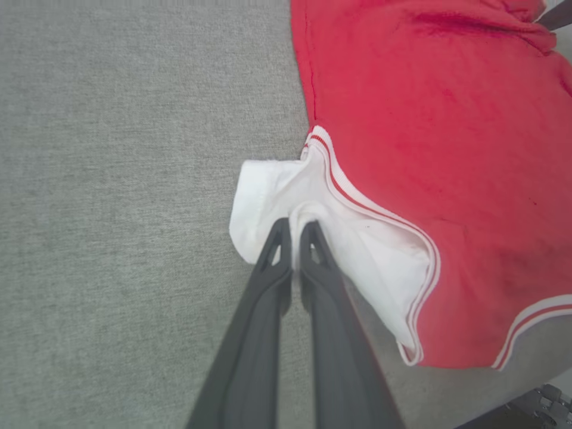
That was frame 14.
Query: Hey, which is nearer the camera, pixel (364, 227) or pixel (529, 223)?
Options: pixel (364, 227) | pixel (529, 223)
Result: pixel (364, 227)
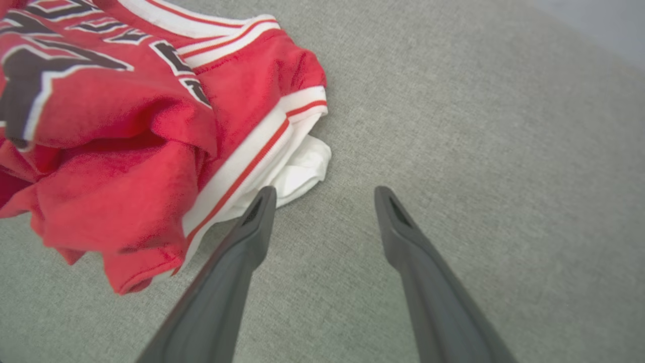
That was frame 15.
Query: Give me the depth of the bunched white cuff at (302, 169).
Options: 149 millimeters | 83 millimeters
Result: 149 millimeters
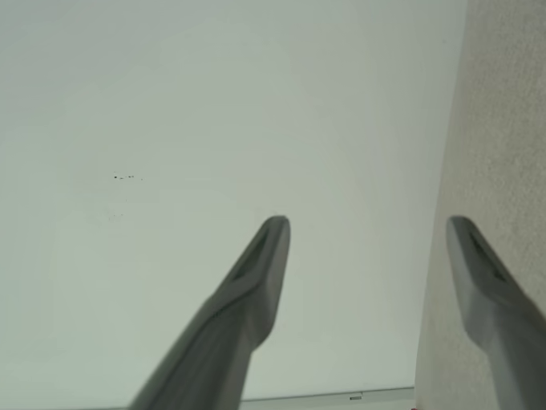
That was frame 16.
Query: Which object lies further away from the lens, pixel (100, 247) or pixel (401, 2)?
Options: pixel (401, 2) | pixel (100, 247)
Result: pixel (100, 247)
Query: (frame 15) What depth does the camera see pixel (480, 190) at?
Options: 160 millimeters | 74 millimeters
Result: 160 millimeters
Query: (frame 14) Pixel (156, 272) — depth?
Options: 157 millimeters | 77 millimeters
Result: 157 millimeters
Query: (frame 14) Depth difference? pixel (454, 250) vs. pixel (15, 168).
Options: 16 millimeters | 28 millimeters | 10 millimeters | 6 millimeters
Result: 28 millimeters
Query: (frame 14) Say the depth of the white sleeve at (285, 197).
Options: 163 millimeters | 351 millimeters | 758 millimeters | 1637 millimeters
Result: 163 millimeters
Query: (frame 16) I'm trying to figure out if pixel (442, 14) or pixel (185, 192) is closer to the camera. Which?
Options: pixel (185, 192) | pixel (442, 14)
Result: pixel (442, 14)
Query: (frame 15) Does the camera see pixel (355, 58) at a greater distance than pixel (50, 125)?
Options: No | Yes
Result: Yes
